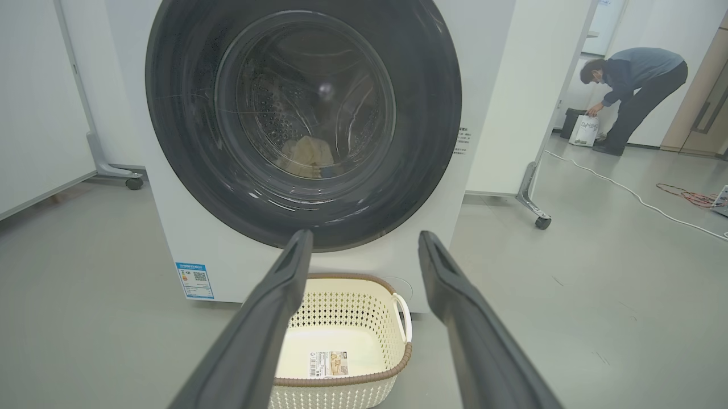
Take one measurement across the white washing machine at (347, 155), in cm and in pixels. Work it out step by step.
Real size ≈ 54.4 cm
Endpoints: (144, 155), (472, 155)
Size in pixels = 472 - 144 = 328 px
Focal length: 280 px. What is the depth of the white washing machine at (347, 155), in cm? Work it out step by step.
Distance from the camera = focal length * real size / size in pixels = 280 * 54.4 / 328 = 46.4 cm
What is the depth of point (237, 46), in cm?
39.2
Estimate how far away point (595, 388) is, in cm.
53.0
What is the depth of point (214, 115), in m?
0.433
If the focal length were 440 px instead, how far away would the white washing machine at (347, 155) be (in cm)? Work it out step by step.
Distance from the camera = focal length * real size / size in pixels = 440 * 54.4 / 328 = 73.0 cm
